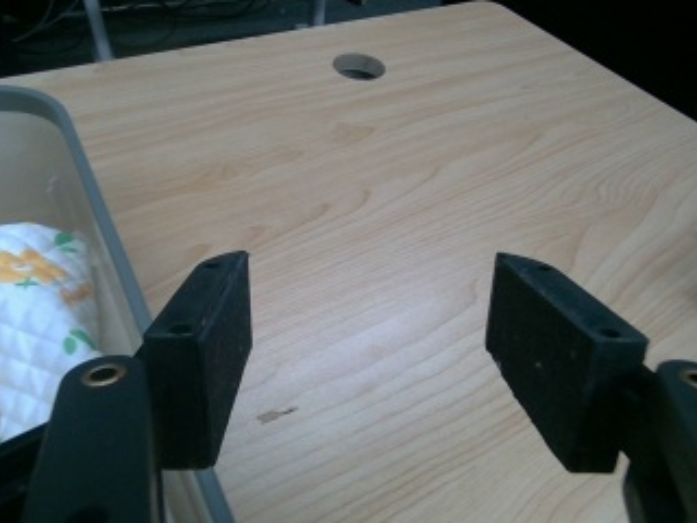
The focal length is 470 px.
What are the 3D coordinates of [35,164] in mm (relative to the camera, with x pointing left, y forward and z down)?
(162, 235, -50)

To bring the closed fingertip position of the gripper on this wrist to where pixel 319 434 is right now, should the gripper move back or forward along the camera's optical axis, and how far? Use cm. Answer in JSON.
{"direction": "forward", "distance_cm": 10.7}

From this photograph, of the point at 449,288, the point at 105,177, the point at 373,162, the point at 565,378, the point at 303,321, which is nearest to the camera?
the point at 565,378

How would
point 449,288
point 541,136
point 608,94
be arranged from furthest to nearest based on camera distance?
point 608,94
point 541,136
point 449,288

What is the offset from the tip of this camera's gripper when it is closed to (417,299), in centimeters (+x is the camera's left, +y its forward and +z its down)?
(-3.6, 16.5, 1.5)

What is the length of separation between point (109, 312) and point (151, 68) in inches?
10.54

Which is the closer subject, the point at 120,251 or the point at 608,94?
the point at 120,251

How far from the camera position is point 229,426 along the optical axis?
0.712ft

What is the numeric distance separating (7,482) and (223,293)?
4.1 cm

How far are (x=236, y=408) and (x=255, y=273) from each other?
0.269 feet

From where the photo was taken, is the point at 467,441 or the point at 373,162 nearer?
the point at 467,441

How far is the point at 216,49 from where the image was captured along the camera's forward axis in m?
0.432

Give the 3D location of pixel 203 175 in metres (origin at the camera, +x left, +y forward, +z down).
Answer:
(0.100, 0.322, -0.059)

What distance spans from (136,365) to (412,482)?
0.586 ft

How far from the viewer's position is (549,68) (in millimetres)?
487

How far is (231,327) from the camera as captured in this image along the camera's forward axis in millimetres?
87

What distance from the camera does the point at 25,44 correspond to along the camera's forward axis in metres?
1.556

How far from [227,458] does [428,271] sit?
0.157 m

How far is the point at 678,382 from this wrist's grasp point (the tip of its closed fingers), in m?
0.064

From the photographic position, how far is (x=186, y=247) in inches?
11.00

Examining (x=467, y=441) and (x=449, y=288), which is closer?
(x=467, y=441)

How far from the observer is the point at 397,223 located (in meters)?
0.317

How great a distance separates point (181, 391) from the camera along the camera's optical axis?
2.81 inches

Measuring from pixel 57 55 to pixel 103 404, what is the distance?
1.898 m

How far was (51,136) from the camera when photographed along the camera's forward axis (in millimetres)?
221

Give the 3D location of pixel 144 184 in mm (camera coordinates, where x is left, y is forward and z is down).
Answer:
(136, 309, -52)

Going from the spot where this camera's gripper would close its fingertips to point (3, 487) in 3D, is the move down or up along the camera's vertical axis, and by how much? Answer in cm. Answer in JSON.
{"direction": "down", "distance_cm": 2.2}
